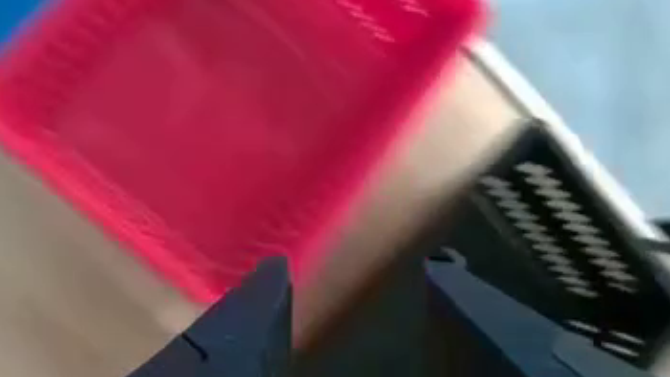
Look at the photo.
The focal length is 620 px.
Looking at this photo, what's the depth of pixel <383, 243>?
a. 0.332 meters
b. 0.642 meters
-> a
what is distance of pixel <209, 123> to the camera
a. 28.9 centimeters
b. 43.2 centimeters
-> a
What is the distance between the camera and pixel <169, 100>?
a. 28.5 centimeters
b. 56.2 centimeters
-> a
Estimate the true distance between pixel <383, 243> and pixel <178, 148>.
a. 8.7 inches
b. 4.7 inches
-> b
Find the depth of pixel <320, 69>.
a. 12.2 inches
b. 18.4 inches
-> a
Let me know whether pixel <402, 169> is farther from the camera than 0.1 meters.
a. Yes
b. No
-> a
